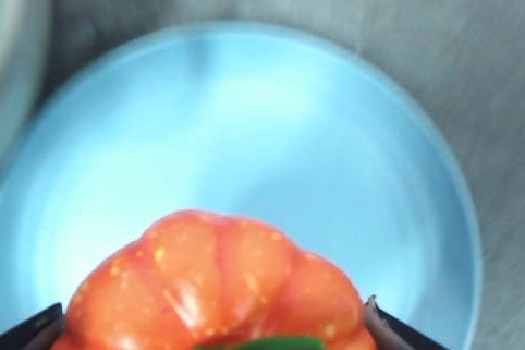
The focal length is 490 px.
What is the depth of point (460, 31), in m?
0.230
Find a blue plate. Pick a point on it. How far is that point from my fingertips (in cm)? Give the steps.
Where the fingertips would meet: at (214, 316), depth ≈ 13.4 cm
Blue plate: at (257, 120), depth ≈ 22.6 cm
Ahead = object depth - fingertip depth = 22.6 - 13.4 = 9.2 cm
Right of the fingertips ≈ 2.0 cm
Down from the fingertips ≈ -7.3 cm
Straight-line distance = √(ahead² + right² + down²) = √(9.2² + 2.0² + (-7.3)²) = 11.9 cm
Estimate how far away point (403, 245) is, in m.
0.221
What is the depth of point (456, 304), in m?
0.206
